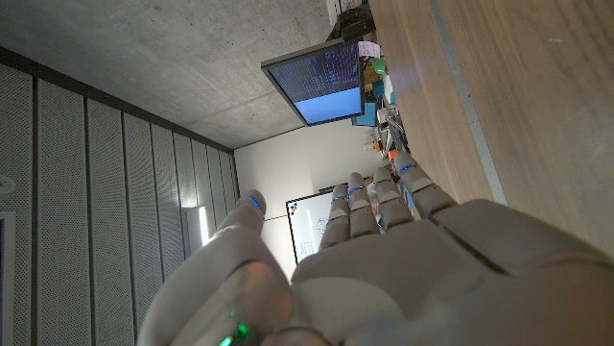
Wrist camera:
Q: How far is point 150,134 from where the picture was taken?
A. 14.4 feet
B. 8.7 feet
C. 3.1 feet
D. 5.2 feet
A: D
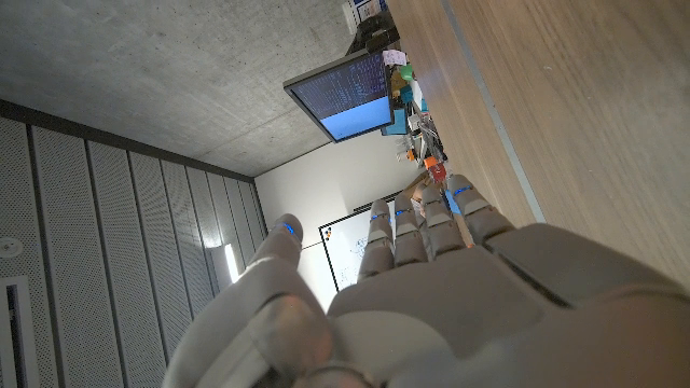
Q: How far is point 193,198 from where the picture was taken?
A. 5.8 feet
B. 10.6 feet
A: A
